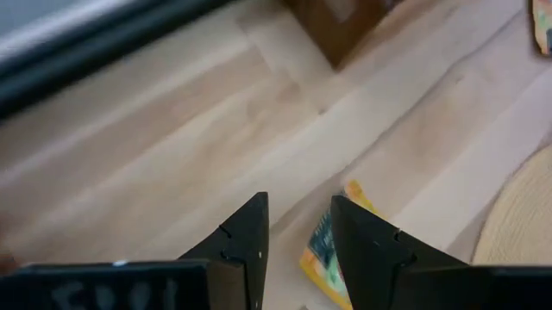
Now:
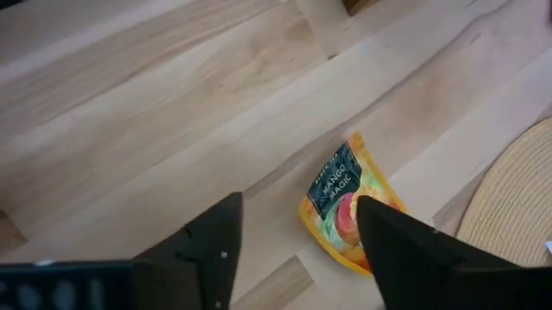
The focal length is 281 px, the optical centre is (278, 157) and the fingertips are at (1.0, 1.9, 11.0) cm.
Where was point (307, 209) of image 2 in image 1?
[309, 261]
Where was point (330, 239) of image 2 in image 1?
[336, 288]
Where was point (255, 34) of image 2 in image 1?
[249, 102]
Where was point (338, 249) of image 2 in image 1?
[343, 297]
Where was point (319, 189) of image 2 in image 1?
[319, 240]
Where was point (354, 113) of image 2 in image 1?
[348, 161]
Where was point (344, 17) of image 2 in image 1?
[330, 76]
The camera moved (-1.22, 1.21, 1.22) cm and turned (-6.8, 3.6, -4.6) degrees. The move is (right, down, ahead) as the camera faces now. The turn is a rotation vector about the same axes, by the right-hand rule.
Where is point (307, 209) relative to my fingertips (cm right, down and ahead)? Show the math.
Same point in image 1: (309, 261)
Lens distortion: small
Without the rotation = (309, 261) rotated by (6.8, -3.6, 4.6) degrees = (284, 226)
Disparity in x = 284 − 307 = -23 px
Pixels from centre = 284 − 278 = 6 px
Depth = (focal length × move right − pixels from centre × move ahead) ÷ disparity = (281 × (-1.22) − 6 × 1.22) ÷ (-23) = (-342.82 − 7.32) ÷ (-23) = -350.14 ÷ (-23) = 15.2 cm
Right of the camera = (x − centre x) × depth ÷ focal length = (307 − 278) × 15.2 ÷ 281 = 1.6 cm
Down from the camera = (y − centre y) × depth ÷ focal length = (209 − 157) × 15.2 ÷ 281 = 2.8 cm
From the fingertips = (right, down, depth) − fingertips = (1.6, 2.8, 15.2) − (1.0, 1.9, 11.0) = (0.6, 0.9, 4.2) cm
Between the fingers? no
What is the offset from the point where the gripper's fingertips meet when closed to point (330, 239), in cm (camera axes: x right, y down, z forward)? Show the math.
Same point in image 1: (336, 288)
Lens distortion: small
Without the rotation = (336, 288) rotated by (6.8, -3.6, 4.6) degrees = (307, 252)
Disparity in x = 307 − 330 = -23 px
Pixels from centre = 307 − 278 = 29 px
Depth = (focal length × move right − pixels from centre × move ahead) ÷ disparity = (281 × (-1.22) − 29 × 1.22) ÷ (-23) = (-342.82 − 35.38) ÷ (-23) = -378.2 ÷ (-23) = 16.4 cm
Right of the camera = (x − centre x) × depth ÷ focal length = (330 − 278) × 16.4 ÷ 281 = 3.0 cm
Down from the camera = (y − centre y) × depth ÷ focal length = (239 − 157) × 16.4 ÷ 281 = 4.8 cm
From the fingertips = (right, down, depth) − fingertips = (3.0, 4.8, 16.4) − (1.0, 1.9, 11.0) = (2.0, 2.9, 5.4) cm
Between the fingers? no
